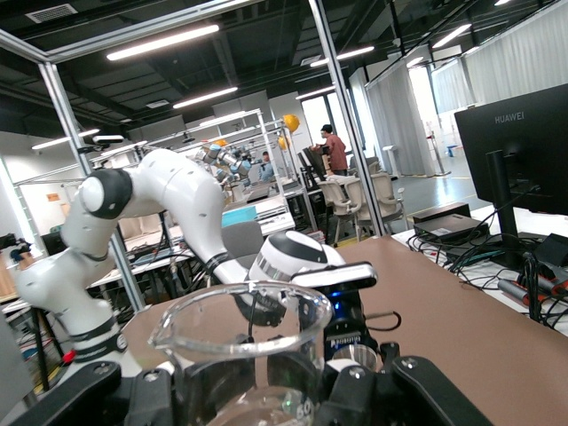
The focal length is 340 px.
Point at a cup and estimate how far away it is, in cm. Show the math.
Position in the image: (245, 345)
Endpoints: (166, 353), (323, 353)
Apparent size = 323 - 166 = 157 px
Physical size ≈ 5.0 cm
Depth = focal length × physical size / apparent size = 340 × 5.0 / 157 = 10.8 cm
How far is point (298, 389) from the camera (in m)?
0.100
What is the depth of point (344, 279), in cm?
39.2
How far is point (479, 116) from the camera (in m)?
1.029
